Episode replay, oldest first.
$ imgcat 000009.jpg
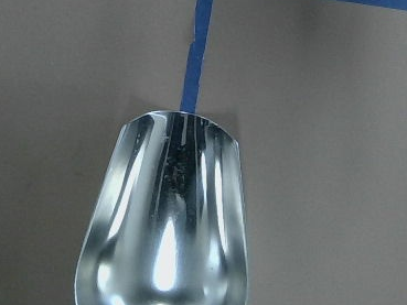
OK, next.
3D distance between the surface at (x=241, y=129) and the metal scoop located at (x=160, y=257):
94mm
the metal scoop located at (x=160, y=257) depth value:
300mm
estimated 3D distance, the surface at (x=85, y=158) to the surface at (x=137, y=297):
91mm
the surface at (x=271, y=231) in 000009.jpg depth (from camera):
334mm
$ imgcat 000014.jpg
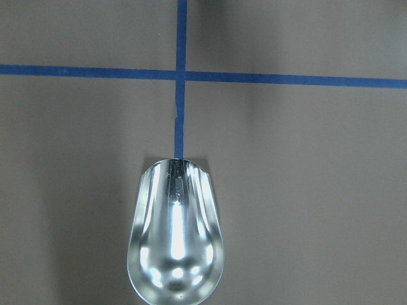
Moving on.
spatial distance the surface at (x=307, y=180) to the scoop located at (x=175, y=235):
161mm
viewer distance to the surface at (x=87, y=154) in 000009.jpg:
322mm
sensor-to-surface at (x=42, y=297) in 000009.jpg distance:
329mm
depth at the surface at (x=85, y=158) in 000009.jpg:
322mm
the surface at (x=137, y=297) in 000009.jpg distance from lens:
300mm
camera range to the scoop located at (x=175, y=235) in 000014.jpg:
308mm
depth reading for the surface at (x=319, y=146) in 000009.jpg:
330mm
